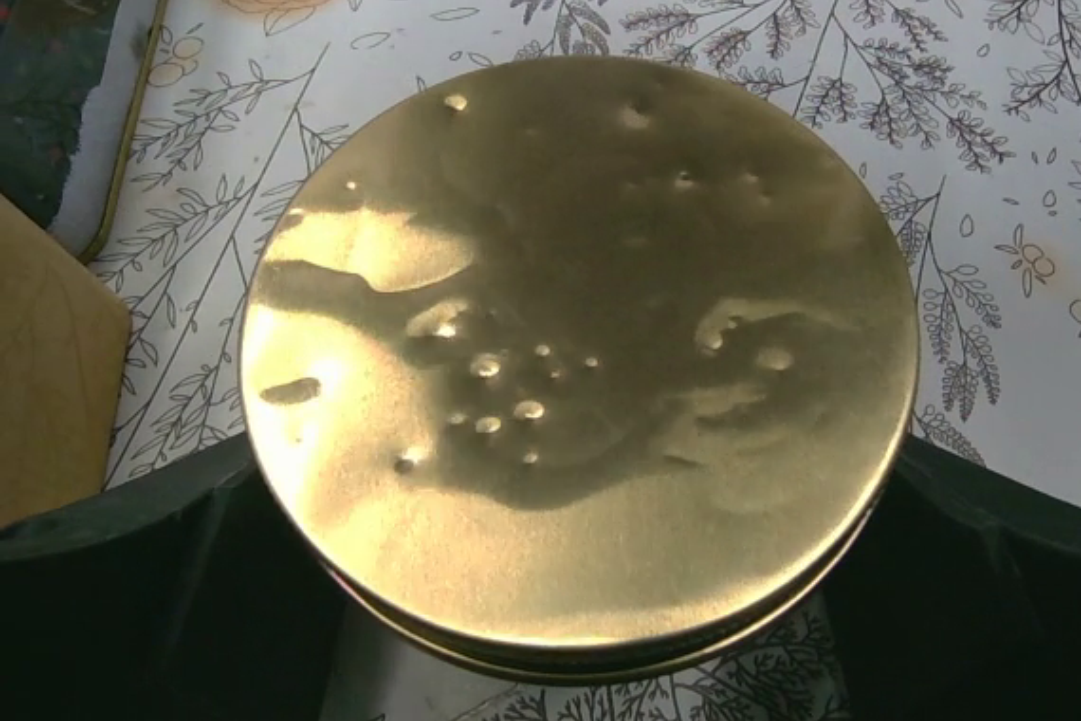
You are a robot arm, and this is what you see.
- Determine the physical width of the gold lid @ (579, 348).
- Roughly 7.7 centimeters.
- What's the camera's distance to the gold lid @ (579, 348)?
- Approximately 8.5 centimeters.
